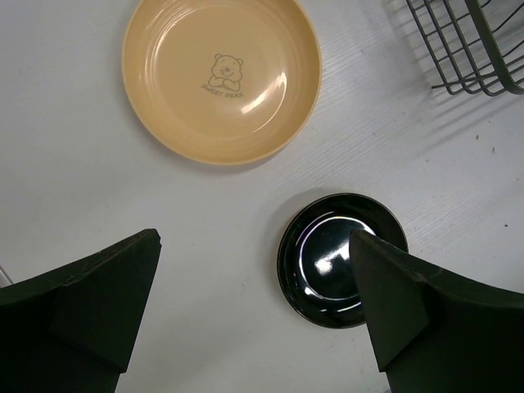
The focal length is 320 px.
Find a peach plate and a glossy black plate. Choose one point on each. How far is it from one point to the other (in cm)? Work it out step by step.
Peach plate: pixel (222, 78), depth ≈ 33.9 cm
Glossy black plate: pixel (327, 254), depth ≈ 36.0 cm
Difference in the image plane ≈ 22.3 cm
Depth difference = 36.0 - 33.9 = 2.1 cm
Distance = √(difference in the image plane² + depth difference²) = √(22.3² + 2.1²) = 22.4 cm
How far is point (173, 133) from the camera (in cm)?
32.9
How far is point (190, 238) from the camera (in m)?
0.349
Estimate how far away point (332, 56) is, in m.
0.356
